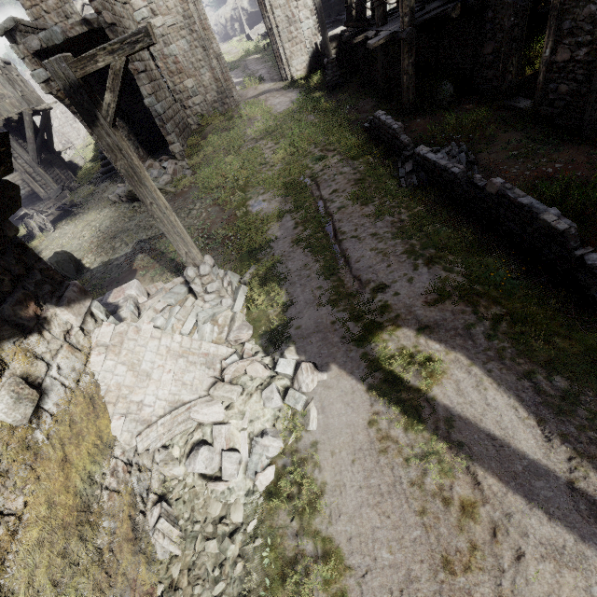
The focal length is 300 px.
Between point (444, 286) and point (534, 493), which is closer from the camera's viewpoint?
point (534, 493)

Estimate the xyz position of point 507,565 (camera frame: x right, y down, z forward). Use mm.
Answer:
(2024, 2583, 2885)

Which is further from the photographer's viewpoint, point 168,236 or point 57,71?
point 168,236

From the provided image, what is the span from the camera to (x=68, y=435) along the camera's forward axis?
11.5 feet

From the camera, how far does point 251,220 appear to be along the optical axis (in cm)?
903

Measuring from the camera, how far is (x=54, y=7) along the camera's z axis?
14.9 m

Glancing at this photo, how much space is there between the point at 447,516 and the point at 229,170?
42.2 feet

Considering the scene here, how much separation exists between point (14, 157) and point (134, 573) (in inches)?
1058

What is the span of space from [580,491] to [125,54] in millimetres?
7456

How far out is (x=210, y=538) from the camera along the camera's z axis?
3.96 meters

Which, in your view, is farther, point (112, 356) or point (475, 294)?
point (475, 294)

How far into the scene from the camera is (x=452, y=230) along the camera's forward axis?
598 cm

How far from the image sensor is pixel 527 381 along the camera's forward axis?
12.5 ft

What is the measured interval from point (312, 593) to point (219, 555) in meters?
1.32

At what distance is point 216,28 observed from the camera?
2048 inches

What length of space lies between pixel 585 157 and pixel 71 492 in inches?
417

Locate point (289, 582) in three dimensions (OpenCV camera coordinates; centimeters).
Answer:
(-10, 317, 333)

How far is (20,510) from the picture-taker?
2.77 meters

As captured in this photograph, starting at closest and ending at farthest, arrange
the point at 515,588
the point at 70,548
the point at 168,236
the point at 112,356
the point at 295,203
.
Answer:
the point at 515,588
the point at 70,548
the point at 112,356
the point at 168,236
the point at 295,203

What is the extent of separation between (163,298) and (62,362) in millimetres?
2911

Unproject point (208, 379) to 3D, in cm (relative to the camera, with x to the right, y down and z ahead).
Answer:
(-157, 141, 521)

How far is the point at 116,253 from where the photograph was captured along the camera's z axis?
11.0m

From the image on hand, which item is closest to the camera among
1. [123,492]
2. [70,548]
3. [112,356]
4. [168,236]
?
[70,548]
